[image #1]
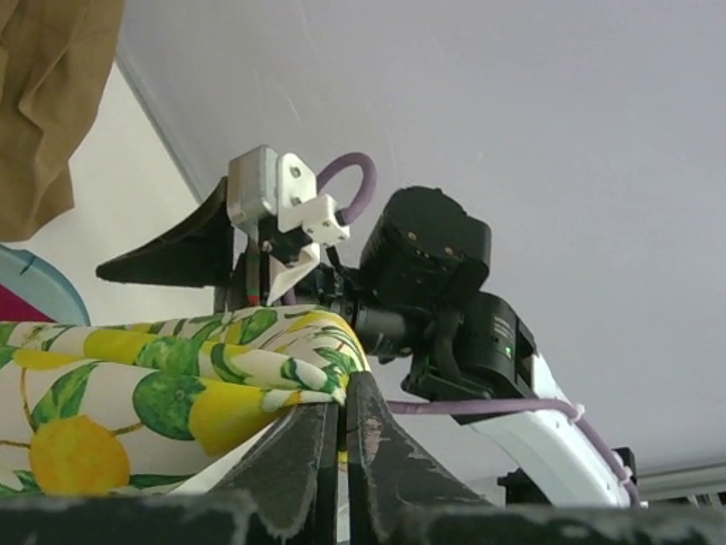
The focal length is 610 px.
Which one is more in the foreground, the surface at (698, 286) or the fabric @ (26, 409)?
the fabric @ (26, 409)

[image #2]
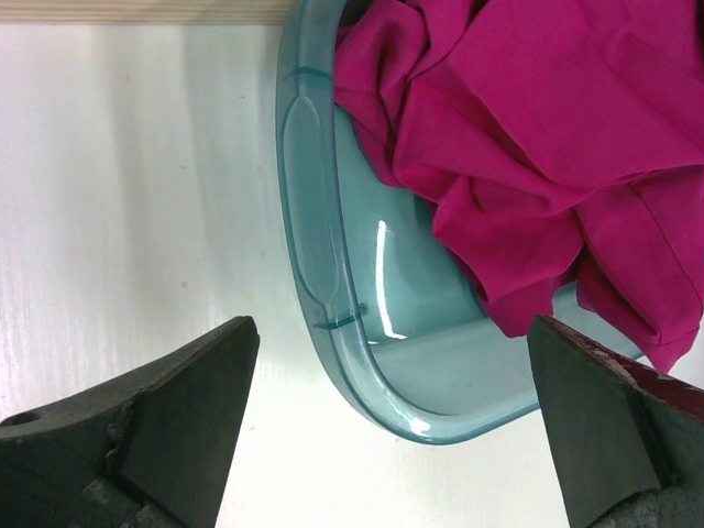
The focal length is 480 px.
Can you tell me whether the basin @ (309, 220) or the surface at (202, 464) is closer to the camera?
the surface at (202, 464)

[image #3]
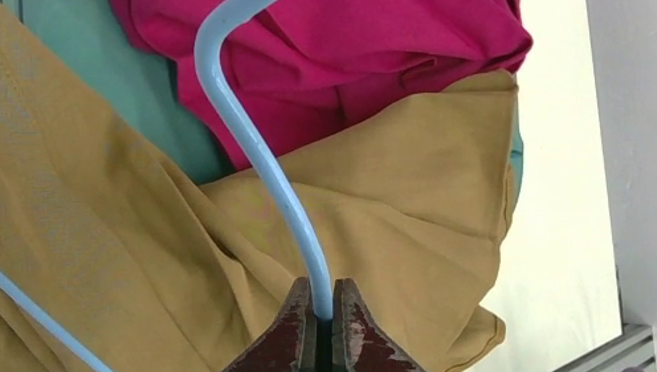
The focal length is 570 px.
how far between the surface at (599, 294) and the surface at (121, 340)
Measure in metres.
0.602 m

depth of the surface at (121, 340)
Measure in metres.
0.239 m

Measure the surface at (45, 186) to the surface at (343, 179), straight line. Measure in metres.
0.153 m

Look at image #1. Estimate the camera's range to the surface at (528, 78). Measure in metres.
0.700 m

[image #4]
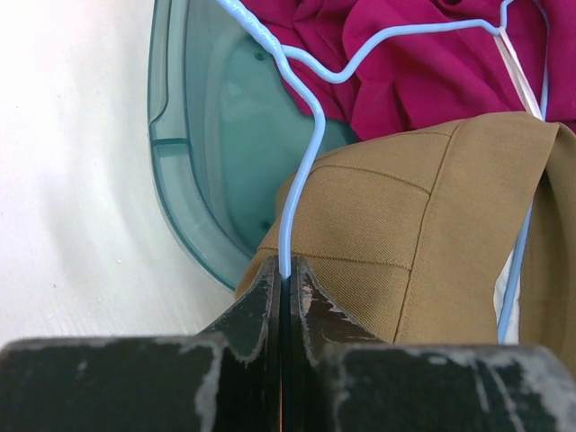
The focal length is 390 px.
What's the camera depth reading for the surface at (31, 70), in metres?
0.241 m

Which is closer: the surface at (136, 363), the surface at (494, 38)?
the surface at (136, 363)

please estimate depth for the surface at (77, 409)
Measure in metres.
0.030 m

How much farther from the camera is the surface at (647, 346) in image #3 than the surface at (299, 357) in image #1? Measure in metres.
0.597 m

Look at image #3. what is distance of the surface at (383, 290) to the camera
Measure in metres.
0.305 m

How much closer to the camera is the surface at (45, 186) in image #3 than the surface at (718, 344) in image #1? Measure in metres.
0.503 m

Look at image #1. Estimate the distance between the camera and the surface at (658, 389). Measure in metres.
0.782 m

